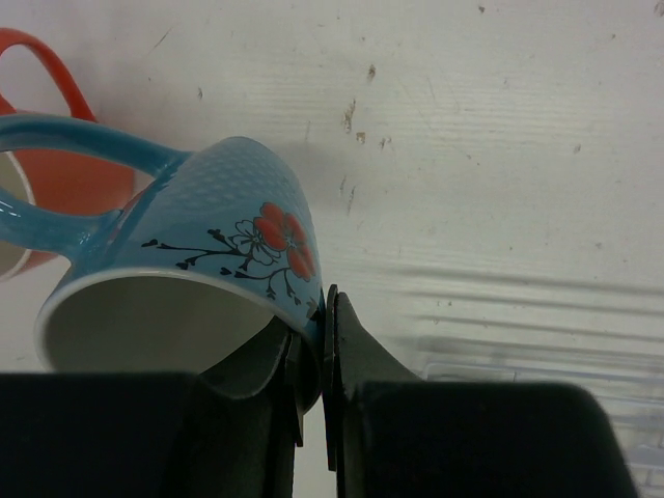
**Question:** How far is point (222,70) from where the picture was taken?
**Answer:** 9.7 in.

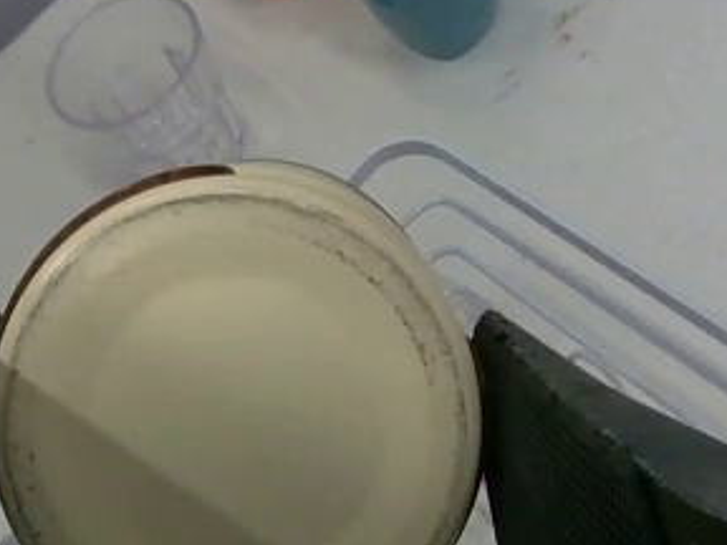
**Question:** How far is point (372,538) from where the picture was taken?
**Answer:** 4.9 in.

